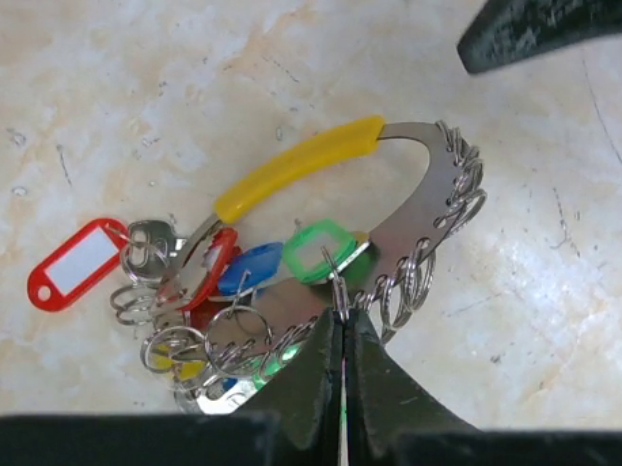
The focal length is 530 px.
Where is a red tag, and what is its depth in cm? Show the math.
Position in the image: (87, 256)
Opposite edges: (32, 303), (124, 226)
Apparent span = √((124 - 32)² + (303 - 226)²) = 120 px
Real span ≈ 4.9 cm
Depth = focal length × real span / apparent span = 530 × 4.9 / 120 = 21.6 cm
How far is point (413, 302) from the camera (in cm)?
16.1
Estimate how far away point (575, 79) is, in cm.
24.5
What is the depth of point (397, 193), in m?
0.233
